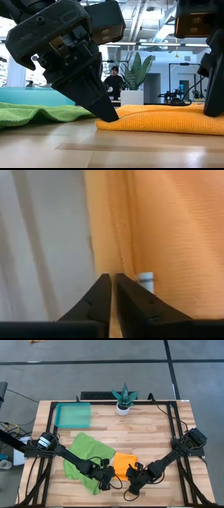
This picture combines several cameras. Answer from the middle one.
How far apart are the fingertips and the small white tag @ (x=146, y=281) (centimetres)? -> 2.0 centimetres
